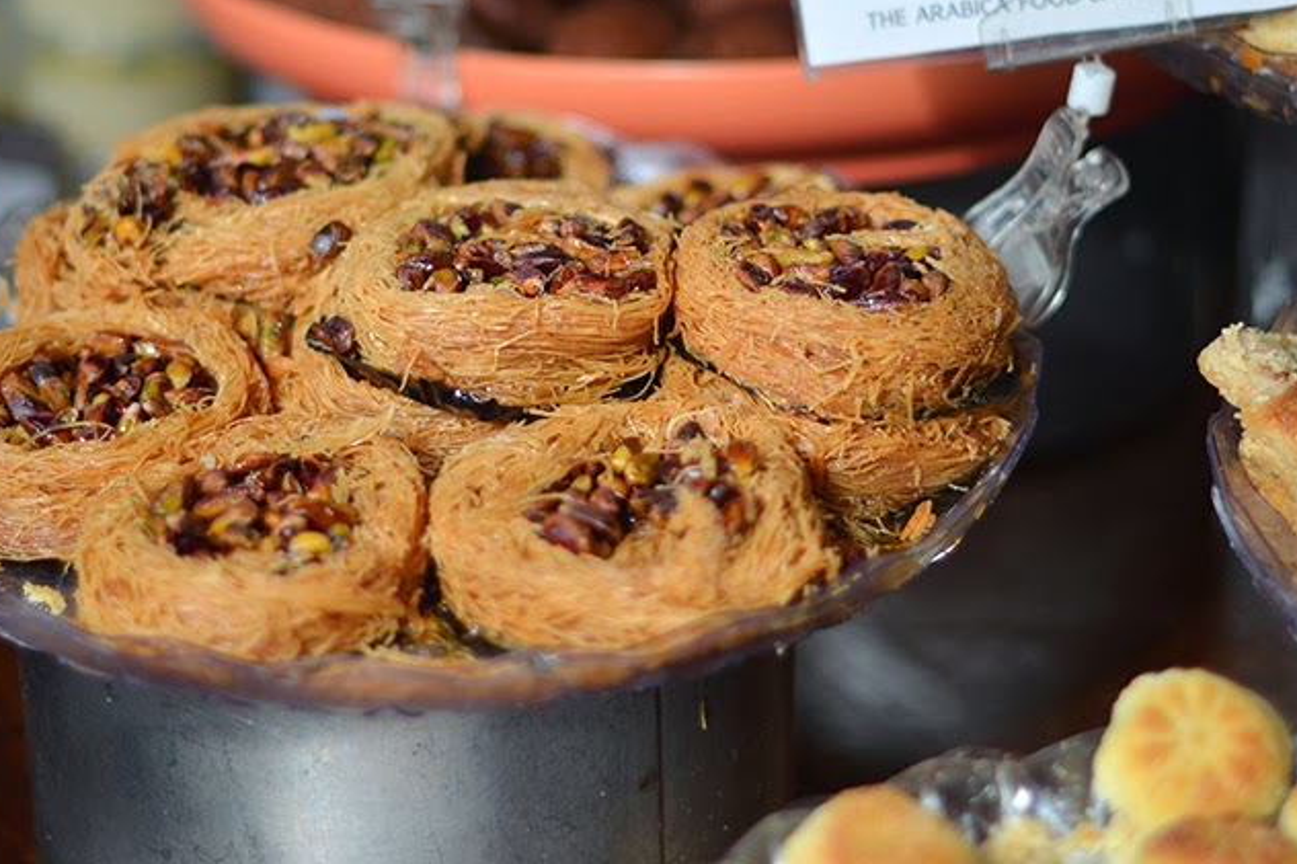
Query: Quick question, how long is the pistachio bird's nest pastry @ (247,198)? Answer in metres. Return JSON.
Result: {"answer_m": 0.100}
